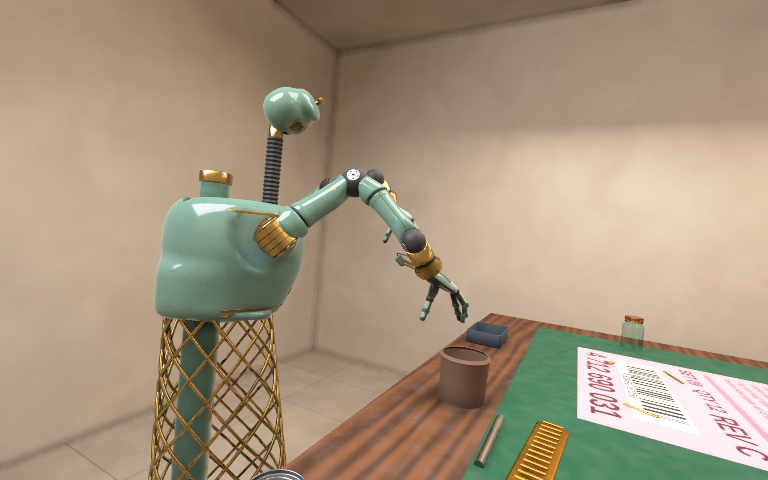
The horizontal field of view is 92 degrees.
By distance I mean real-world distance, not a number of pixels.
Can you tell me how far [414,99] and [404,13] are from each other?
564 mm

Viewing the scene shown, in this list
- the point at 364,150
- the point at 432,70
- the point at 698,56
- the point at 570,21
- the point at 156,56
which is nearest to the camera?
the point at 156,56

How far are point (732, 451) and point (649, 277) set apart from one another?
167.5 cm

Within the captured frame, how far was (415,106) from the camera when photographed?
2800 mm

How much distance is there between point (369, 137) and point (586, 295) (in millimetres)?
1925

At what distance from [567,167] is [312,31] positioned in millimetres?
2115

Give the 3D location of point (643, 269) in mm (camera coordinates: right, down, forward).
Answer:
(1486, 169, 2121)

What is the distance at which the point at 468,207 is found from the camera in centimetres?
259.8

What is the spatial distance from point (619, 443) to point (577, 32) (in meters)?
2.446

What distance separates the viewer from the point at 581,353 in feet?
4.049

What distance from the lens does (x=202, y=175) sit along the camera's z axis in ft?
3.047

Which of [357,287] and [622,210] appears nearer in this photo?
[622,210]

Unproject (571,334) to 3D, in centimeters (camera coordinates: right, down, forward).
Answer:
(75.7, 38.1, 149.4)

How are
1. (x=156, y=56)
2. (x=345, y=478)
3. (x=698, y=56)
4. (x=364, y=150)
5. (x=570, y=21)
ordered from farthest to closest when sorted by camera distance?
(x=364, y=150) → (x=570, y=21) → (x=698, y=56) → (x=156, y=56) → (x=345, y=478)

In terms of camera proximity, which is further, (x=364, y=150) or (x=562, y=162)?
(x=364, y=150)

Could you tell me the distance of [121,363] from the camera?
6.058ft

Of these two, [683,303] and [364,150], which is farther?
[364,150]

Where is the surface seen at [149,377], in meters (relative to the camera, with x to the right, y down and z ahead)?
(-1.252, 0.734, 1.977)

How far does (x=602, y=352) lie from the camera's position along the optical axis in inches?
49.94

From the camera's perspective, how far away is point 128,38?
1.743 metres

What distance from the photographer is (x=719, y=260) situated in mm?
1967

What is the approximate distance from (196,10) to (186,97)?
1.576 ft

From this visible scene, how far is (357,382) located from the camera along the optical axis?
2.594 metres
